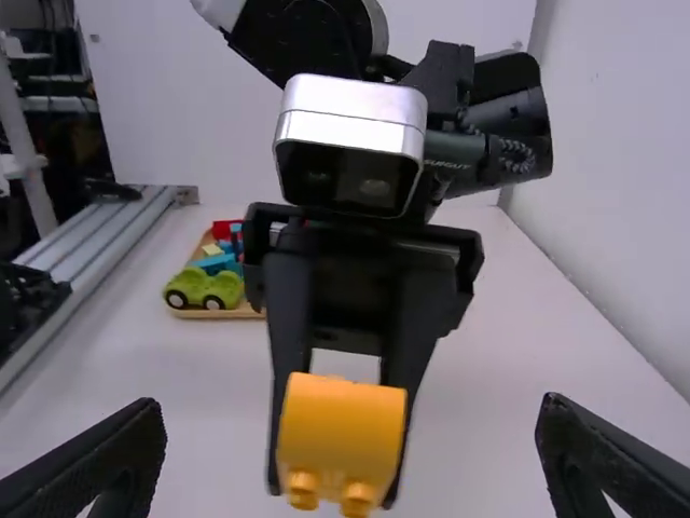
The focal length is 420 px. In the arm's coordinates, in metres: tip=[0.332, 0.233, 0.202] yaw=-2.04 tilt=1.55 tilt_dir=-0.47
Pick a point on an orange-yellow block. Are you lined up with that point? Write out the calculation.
Orange-yellow block: pixel (341, 431)
Spot straight below the gripper: (344, 508)
Error right in the image ≈ -0.002 m
Error up in the image ≈ 0.010 m
Image right, in the arm's axes = (cos(yaw), sin(yaw)) = (cos(-2.04), sin(-2.04)) = (-0.452, -0.892)
Image up, in the arm's axes = (-sin(yaw), cos(yaw)) = (0.892, -0.452)
Move = error right × image right + error up × image up = -0.002 × (-0.452, -0.892) + 0.010 × (0.892, -0.452) = (0.010, -0.003) m
Target = tip + move = (0.332, 0.233) + (0.010, -0.003) = (0.342, 0.230) m
Length of the move = √(0.010² + (-0.003)²) = 0.010 m
Lined up (within 0.02 m)? 0.010 < 0.02, so yes
